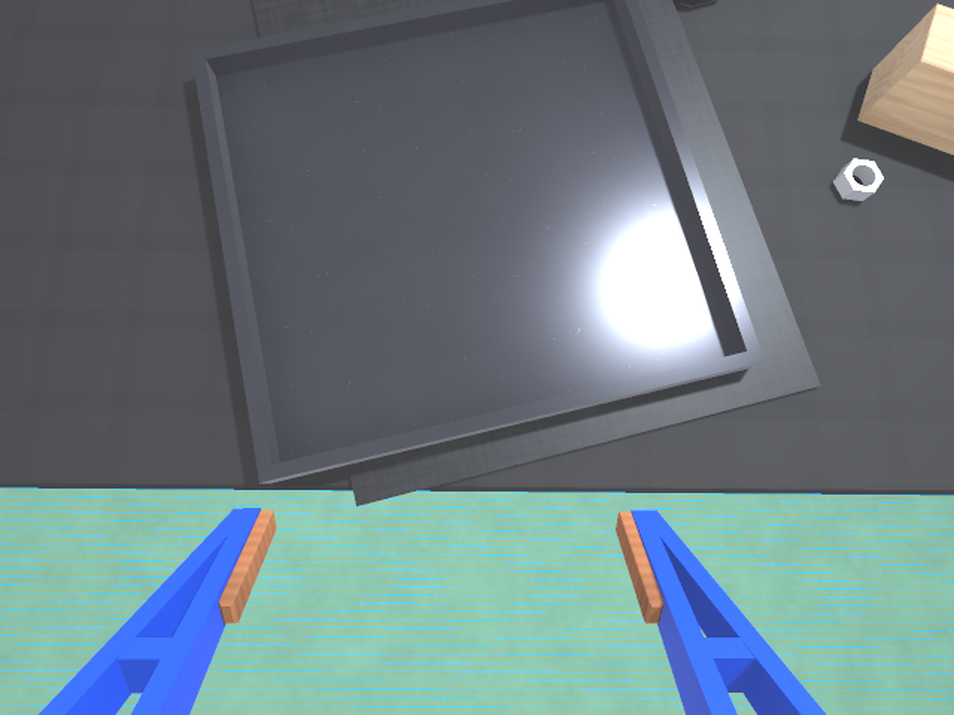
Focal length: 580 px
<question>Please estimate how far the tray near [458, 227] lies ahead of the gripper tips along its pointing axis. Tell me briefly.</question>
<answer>17.7 centimetres in the pointing direction.</answer>
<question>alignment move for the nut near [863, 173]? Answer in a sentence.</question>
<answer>Slide 18.9 centimetres right and 2.9 centimetres up.</answer>
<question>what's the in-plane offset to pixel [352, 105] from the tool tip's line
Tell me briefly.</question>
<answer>Just 5.0 centimetres left and 5.7 centimetres up.</answer>
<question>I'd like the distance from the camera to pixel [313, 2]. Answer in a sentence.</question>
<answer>The depth is 28.9 centimetres.</answer>
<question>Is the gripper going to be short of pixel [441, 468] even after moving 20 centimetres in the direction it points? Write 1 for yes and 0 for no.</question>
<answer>0</answer>
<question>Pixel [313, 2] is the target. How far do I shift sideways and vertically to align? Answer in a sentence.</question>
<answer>Correction is 7.2 centimetres left and 10.1 centimetres up.</answer>
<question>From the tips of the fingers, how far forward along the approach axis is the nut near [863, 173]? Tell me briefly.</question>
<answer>19.6 centimetres.</answer>
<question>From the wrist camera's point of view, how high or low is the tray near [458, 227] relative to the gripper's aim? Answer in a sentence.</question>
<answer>Move 0.9 centimetres up.</answer>
